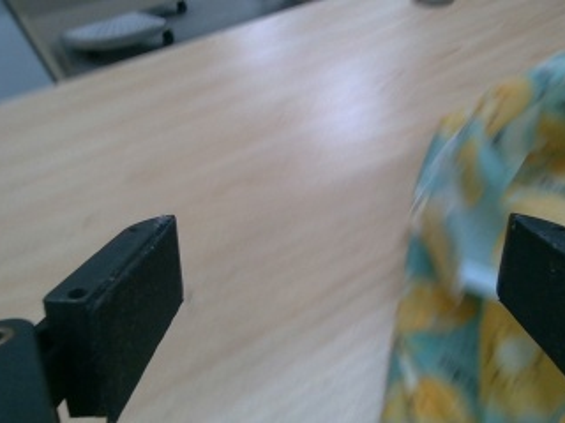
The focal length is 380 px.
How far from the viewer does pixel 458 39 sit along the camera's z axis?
38.9 cm

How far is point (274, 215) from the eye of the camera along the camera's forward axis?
260 millimetres

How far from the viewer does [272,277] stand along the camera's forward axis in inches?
9.01

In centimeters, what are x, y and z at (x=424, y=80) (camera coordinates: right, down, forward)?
(13.1, -12.1, 34.6)

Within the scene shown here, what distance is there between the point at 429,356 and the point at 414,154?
0.16 m

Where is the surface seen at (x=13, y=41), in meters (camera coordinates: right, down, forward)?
(-0.678, -0.430, 0.990)

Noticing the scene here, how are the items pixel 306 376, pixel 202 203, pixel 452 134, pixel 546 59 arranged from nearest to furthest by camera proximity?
pixel 306 376 < pixel 452 134 < pixel 202 203 < pixel 546 59

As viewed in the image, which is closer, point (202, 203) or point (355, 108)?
point (202, 203)

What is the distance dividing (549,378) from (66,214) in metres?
0.31

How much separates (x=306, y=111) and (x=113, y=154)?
0.17 metres

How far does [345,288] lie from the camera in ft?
0.71

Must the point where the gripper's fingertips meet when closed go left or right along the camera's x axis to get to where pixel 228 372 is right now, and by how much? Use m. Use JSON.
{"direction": "left", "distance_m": 0.042}

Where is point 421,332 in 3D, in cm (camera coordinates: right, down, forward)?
(7.0, 6.1, 18.9)

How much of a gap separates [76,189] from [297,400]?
232 millimetres

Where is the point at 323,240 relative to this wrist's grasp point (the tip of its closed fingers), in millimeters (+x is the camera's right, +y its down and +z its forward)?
(12, 11, 129)

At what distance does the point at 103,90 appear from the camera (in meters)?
0.40

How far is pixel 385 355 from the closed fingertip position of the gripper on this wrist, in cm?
10.7

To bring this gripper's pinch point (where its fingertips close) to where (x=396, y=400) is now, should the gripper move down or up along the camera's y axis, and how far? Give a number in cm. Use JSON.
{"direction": "down", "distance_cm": 7.8}

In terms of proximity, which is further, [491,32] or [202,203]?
[491,32]

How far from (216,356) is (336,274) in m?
0.08

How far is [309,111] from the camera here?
1.095ft

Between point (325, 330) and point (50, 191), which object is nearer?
point (325, 330)

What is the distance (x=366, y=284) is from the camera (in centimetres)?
21.7

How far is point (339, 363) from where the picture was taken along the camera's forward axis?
19.0 centimetres

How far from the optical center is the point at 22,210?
0.963ft

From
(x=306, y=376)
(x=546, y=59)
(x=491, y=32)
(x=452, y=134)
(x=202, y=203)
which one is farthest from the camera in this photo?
(x=491, y=32)

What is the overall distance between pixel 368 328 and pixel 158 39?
183.4 cm
